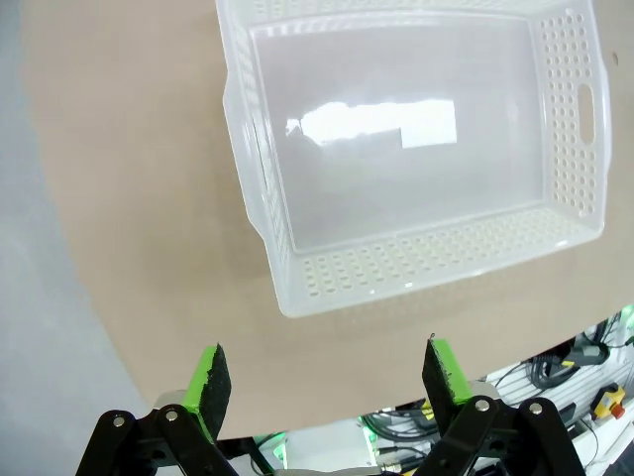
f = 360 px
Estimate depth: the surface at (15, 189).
Looks like 0.788 m.
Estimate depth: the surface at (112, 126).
Looks like 0.247 m.
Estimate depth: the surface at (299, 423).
Looks like 0.377 m.
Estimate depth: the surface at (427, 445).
Looks like 0.579 m.
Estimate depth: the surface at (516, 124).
Looks like 0.284 m.
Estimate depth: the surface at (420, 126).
Looks like 0.277 m.
